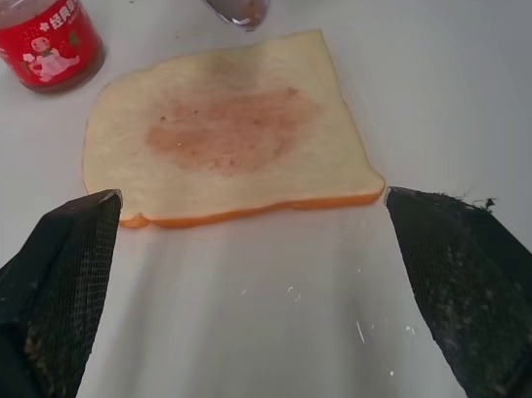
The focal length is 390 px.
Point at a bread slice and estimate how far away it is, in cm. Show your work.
Position in the image: (215, 136)
Edge pixels: (83, 167), (349, 115)
Size in pixels = √((349 − 83)² + (167 − 115)²) = 271 px
True size ≈ 13.2 cm
Depth = focal length × true size / size in pixels = 390 × 13.2 / 271 = 19.0 cm
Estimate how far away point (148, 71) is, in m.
0.221
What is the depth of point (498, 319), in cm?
6.3
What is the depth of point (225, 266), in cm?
16.1
